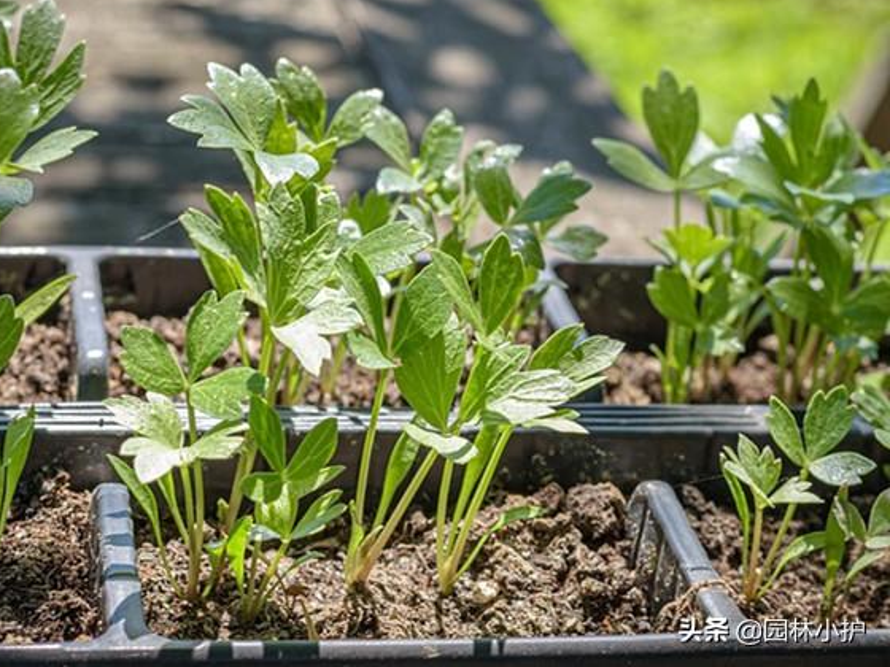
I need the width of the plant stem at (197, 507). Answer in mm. 2 mm
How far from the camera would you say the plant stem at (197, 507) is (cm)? 61.2 cm
